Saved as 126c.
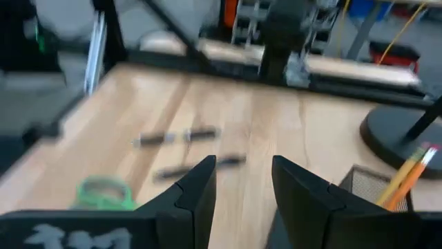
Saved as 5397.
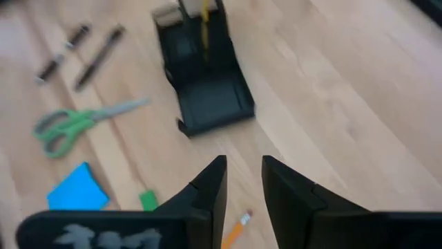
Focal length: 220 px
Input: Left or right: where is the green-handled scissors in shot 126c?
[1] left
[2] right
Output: [1] left
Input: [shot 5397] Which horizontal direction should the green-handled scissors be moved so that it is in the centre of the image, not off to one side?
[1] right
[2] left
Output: [1] right
